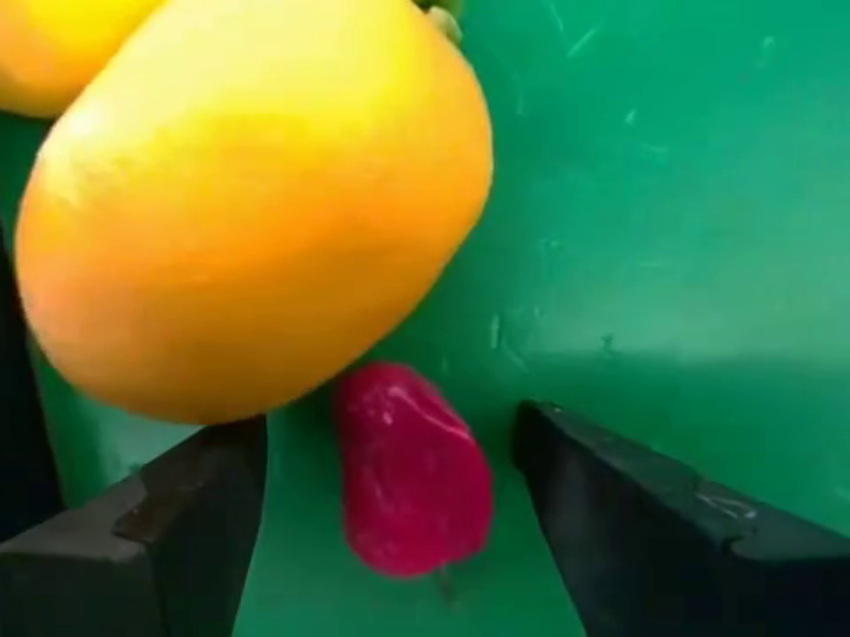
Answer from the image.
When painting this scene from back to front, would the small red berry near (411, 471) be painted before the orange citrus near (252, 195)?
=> yes
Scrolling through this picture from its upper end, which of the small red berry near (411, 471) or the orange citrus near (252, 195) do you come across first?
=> the orange citrus
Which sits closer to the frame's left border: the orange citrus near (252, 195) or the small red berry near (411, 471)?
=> the orange citrus
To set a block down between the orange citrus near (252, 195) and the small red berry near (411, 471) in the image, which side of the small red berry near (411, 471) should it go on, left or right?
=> left
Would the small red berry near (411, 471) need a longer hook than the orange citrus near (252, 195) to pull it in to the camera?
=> yes
